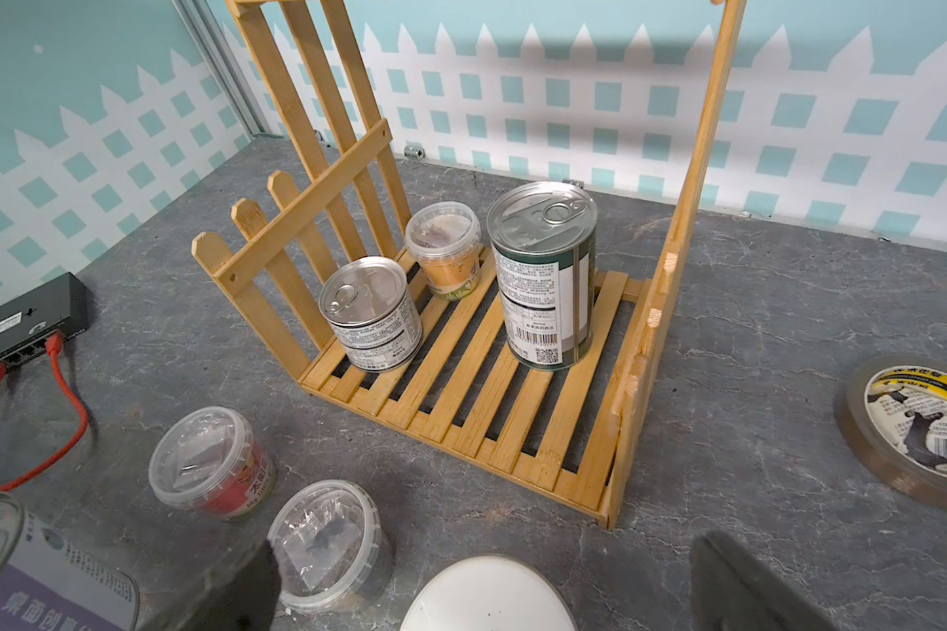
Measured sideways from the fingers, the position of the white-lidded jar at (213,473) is 8 inches left.
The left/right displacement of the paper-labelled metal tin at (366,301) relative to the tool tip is 4 inches left.
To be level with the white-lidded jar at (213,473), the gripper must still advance 7 inches.
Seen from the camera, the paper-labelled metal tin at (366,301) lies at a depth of 15 inches.
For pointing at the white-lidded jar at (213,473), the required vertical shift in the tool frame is down.
